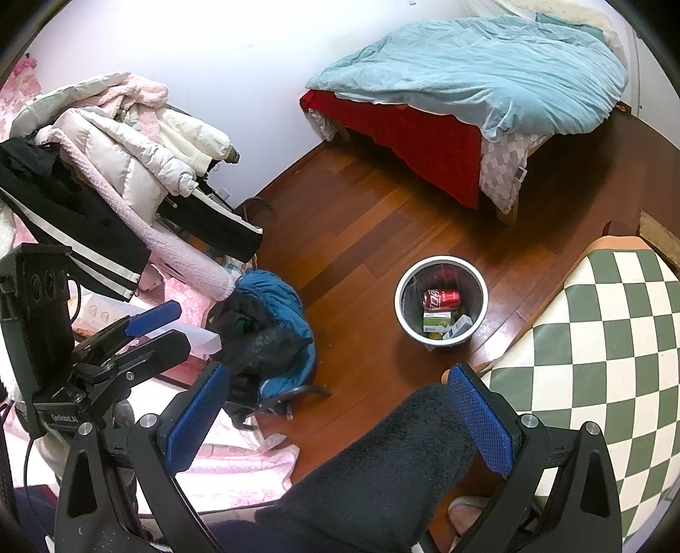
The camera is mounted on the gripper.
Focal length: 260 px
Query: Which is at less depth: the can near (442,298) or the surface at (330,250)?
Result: The can near (442,298).
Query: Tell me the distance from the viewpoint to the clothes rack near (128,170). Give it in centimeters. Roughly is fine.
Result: 49 centimetres.
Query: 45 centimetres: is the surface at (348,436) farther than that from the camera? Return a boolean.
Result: True
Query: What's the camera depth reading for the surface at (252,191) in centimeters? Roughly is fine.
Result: 182 centimetres.
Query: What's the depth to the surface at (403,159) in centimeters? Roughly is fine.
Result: 114 centimetres.
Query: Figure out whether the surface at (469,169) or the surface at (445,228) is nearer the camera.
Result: The surface at (469,169).
